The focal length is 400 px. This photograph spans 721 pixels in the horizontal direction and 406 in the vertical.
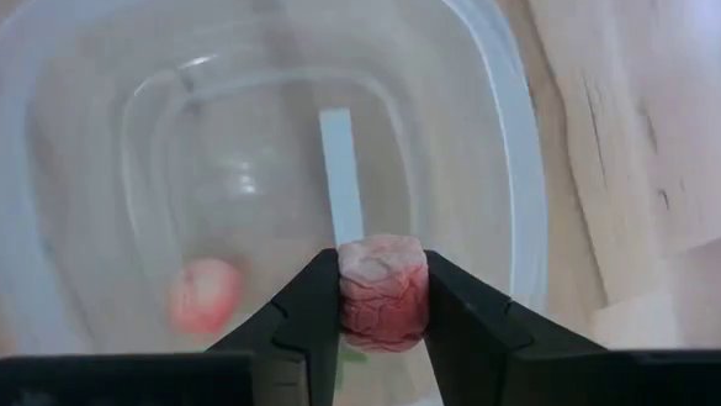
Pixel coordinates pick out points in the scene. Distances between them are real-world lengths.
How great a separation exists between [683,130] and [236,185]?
205 mm

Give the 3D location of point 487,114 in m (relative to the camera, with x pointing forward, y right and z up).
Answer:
(0.177, 0.056, 0.039)

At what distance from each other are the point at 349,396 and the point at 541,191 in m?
0.132

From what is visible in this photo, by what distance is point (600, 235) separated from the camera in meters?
0.192

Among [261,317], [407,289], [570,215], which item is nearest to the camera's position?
[261,317]

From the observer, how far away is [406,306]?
89 mm

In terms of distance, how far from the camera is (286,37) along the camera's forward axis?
16.3cm

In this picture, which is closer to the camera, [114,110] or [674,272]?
[114,110]

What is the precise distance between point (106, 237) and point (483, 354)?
167mm

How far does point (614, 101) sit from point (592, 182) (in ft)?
0.122

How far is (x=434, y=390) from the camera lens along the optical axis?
196 millimetres

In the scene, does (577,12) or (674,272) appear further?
(674,272)

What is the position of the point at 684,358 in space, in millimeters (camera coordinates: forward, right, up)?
(36, 29, -14)

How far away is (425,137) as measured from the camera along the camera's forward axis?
0.174 metres

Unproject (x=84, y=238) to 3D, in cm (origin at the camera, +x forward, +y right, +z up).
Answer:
(16.9, -12.0, -1.5)

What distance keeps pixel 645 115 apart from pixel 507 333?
17.3cm

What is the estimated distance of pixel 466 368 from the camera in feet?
0.244

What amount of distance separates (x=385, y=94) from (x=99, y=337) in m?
0.167

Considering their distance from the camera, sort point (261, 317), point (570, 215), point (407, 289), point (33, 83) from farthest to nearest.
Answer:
point (570, 215)
point (33, 83)
point (407, 289)
point (261, 317)

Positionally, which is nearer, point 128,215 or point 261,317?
point 261,317

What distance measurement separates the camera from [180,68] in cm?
16.1

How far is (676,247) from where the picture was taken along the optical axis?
0.197 m

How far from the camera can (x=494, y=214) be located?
0.604 ft
